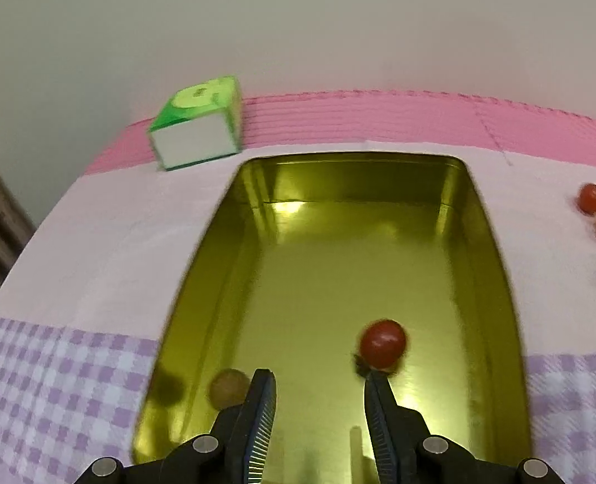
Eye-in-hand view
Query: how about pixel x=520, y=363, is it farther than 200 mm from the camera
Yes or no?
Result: no
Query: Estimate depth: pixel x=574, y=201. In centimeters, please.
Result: 25.7 cm
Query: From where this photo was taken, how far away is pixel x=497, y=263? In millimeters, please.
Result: 166 mm
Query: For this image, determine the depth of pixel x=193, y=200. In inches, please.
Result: 13.0 in
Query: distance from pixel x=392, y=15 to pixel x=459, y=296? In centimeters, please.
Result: 38.6 cm
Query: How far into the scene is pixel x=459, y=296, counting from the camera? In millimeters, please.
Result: 205 mm
